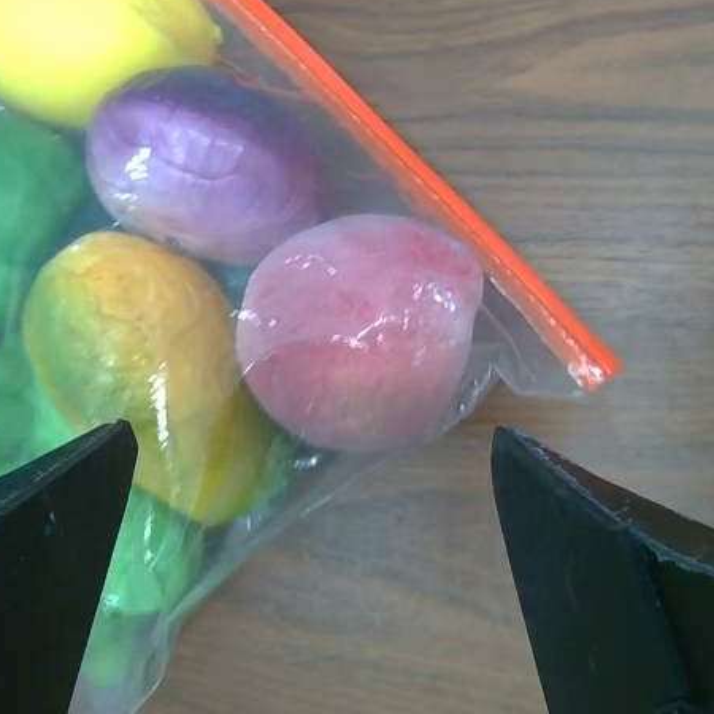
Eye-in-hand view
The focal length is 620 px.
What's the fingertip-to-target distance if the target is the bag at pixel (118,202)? Roughly 9.8 cm.
